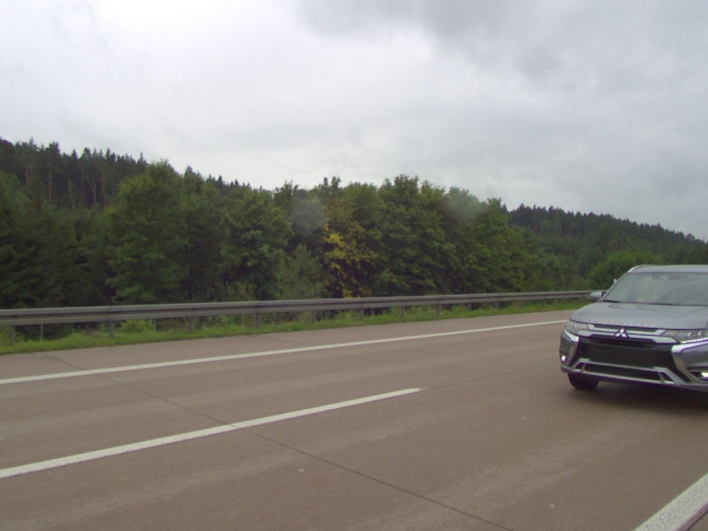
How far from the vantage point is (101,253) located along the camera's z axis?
165 feet

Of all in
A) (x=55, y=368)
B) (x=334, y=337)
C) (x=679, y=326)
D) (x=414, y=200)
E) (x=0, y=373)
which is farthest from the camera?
(x=414, y=200)

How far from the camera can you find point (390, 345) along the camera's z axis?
11655 mm

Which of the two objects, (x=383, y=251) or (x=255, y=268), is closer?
(x=255, y=268)

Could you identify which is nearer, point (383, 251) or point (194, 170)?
point (194, 170)

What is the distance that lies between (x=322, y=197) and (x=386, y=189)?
25.3 ft

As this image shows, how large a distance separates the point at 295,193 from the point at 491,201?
28060mm

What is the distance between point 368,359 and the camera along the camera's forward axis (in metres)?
9.87

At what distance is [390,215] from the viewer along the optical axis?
200ft

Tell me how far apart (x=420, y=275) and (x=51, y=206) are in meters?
44.1

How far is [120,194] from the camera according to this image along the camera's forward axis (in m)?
41.8

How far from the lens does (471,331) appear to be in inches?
593

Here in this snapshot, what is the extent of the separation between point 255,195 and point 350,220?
59.7ft

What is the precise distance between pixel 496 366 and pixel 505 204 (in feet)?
225

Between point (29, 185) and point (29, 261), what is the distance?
1328 centimetres

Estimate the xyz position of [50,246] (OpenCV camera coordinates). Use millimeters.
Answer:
(-27129, -1636, 48087)

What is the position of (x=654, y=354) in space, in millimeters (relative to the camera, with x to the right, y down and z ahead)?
(3429, 988, 6877)

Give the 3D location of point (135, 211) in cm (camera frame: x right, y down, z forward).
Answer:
(-1662, -398, 4166)

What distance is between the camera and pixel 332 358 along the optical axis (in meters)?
9.74

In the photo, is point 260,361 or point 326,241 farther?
point 326,241

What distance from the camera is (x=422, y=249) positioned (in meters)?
63.2

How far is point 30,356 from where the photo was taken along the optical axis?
9.38 m

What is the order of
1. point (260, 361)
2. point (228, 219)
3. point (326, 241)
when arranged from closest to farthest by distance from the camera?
point (260, 361)
point (228, 219)
point (326, 241)
